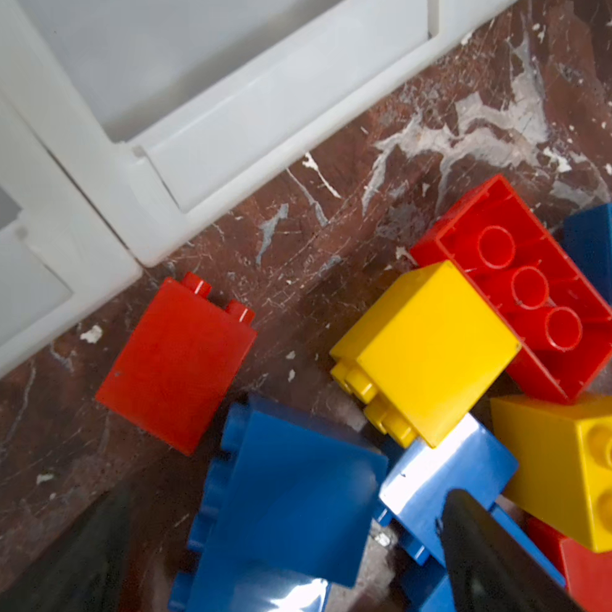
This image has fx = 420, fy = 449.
Input: Sliding the red lego @ (491, 235) straight sideways out of the frame, which way is the longer trip, left or right?
Output: Left.
Input: Left or right: which direction should I push the red lego @ (491, 235) to close its gap with the photo's centre line?
Output: Left.
Input: Which vertical edge of the picture, right or left, is furthest from the yellow lego @ (425, 351)?
Output: Left.
